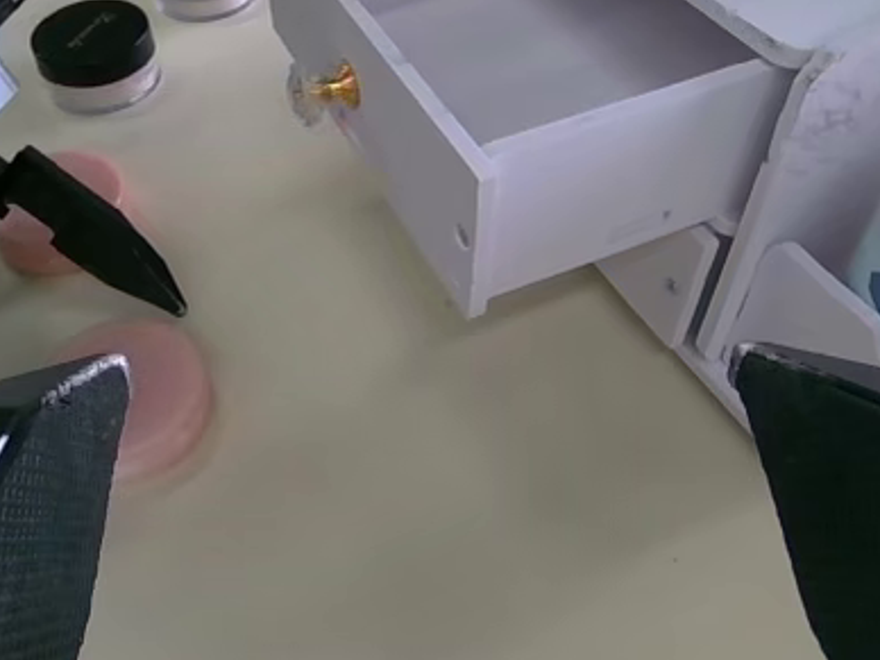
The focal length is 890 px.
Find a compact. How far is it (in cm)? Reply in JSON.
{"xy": [91, 46], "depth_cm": 38.7}
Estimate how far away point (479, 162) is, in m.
0.195
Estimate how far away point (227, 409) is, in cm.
28.7
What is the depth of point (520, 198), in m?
0.204
